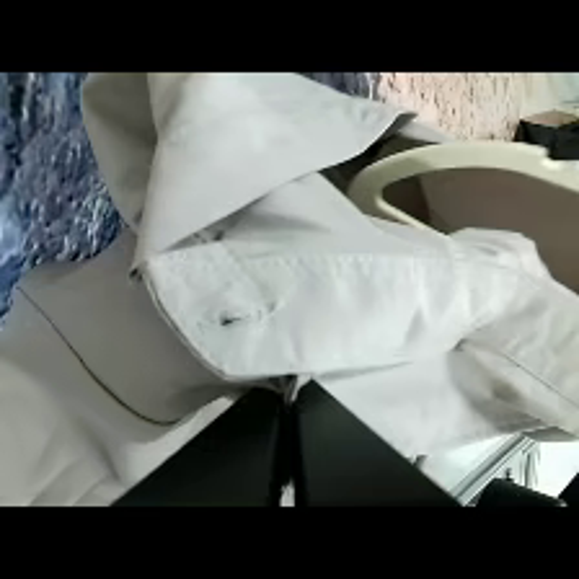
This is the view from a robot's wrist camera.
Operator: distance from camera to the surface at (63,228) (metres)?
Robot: About 0.271 m.
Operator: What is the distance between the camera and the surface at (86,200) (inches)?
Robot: 10.9 in from the camera.
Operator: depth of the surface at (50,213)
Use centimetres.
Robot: About 26.5 cm.
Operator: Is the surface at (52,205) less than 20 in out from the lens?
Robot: yes
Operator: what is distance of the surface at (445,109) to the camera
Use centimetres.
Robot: It's about 51.2 cm away.
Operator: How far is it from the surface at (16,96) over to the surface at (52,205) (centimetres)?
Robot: Best guess: 4.5 cm.
